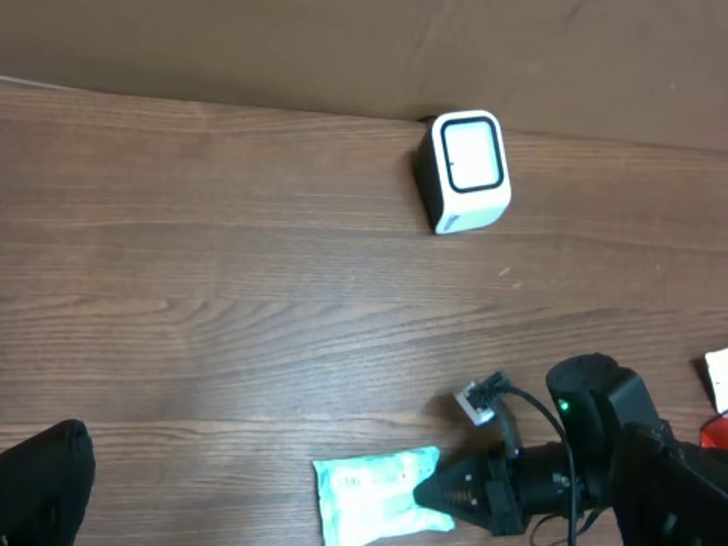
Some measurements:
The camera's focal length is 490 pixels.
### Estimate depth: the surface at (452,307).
About 23.0 inches

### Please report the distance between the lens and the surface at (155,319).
About 19.7 inches

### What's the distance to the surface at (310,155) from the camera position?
About 24.0 inches

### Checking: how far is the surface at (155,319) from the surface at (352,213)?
About 10.0 inches

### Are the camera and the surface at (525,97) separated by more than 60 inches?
No

